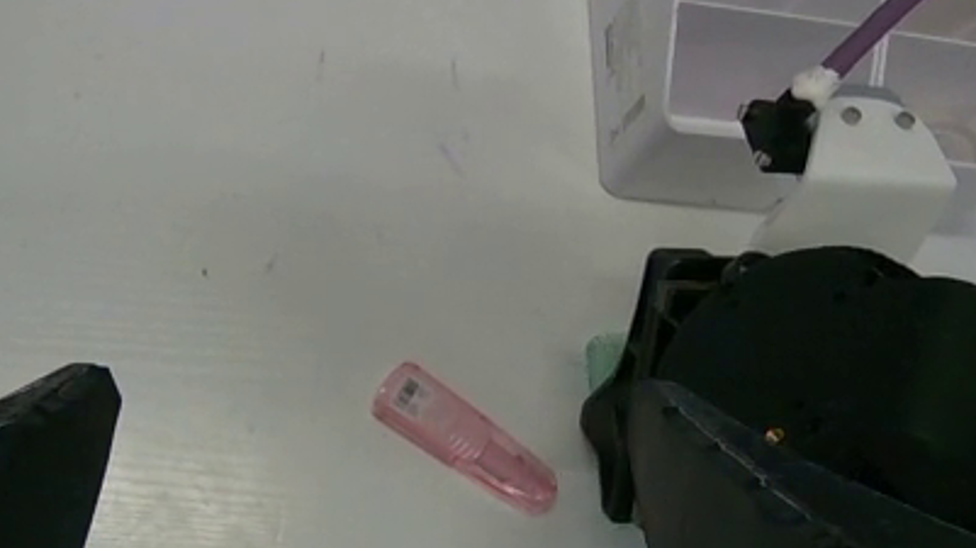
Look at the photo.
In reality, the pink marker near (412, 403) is 24 mm wide.
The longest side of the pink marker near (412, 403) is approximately 86 mm.
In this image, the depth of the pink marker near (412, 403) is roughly 391 mm.
